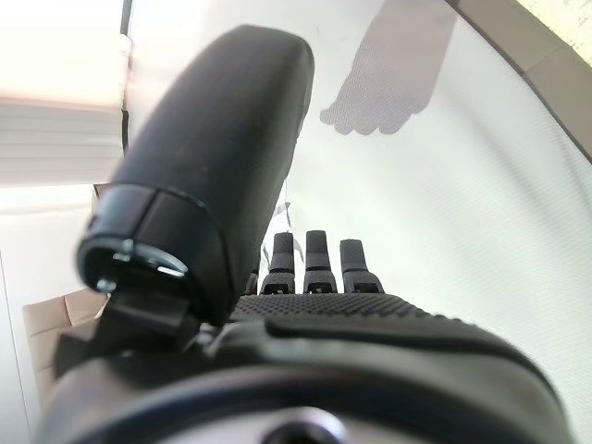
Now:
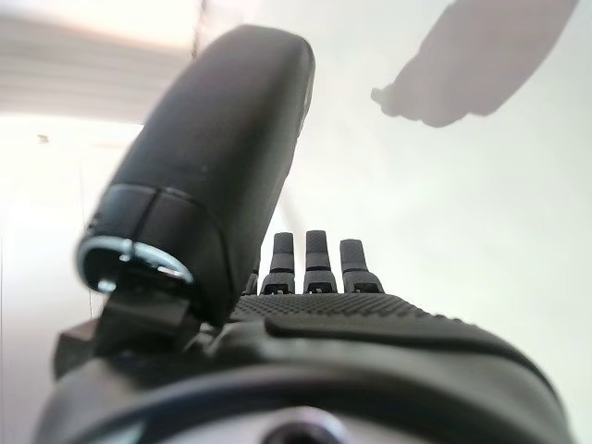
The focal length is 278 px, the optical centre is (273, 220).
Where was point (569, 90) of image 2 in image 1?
[419, 220]
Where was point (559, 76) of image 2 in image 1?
[411, 208]
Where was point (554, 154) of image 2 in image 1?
[417, 267]
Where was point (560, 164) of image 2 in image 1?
[421, 274]
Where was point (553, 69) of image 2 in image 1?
[406, 203]
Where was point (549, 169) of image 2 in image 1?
[415, 278]
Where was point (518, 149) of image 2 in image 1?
[393, 261]
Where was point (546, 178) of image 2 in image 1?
[414, 284]
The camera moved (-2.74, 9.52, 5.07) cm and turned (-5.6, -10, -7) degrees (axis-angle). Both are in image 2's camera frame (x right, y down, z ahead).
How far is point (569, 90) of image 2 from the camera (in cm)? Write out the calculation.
Same point in image 1: (419, 220)
Lens distortion: small
Without the rotation = (419, 220) rotated by (5.6, 10, 7) degrees = (489, 214)
Parallax in y = 214 - 90 = 124 px
Pixels from centre = 214 - 220 = -6 px
Depth = (focal length * move down - pixels from centre * move ahead) / parallax = (278 * 9.52 - (-6) * 5.07) / 124 = (2646.56 - (-30.42)) / 124 = 2676.98 / 124 = 21.6 cm
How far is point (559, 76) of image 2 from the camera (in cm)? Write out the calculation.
Same point in image 1: (411, 208)
Lens distortion: small
Without the rotation = (411, 208) rotated by (5.6, 10, 7) degrees = (481, 200)
Parallax in y = 200 - 76 = 124 px
Pixels from centre = 200 - 220 = -20 px
Depth = (focal length * move down - pixels from centre * move ahead) / parallax = (278 * 9.52 - (-20) * 5.07) / 124 = (2646.56 - (-101.4)) / 124 = 2747.96 / 124 = 22.2 cm
